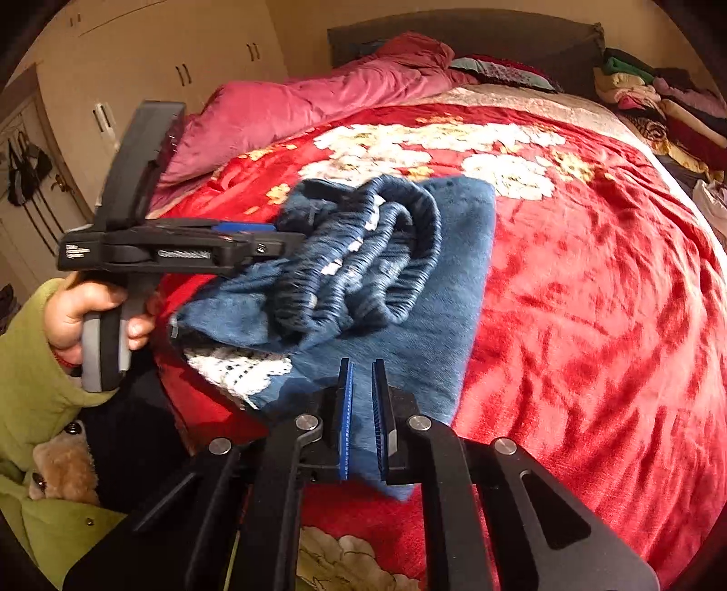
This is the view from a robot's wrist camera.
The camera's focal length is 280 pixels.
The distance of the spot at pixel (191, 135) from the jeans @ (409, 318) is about 64.0 cm.
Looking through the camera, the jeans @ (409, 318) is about 15.2 cm away.
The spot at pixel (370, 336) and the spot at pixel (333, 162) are 29.7 cm apart.
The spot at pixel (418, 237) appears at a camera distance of 16.4 cm.
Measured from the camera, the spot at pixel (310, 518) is 11.1 cm away.
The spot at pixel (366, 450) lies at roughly 10.9 cm from the camera.
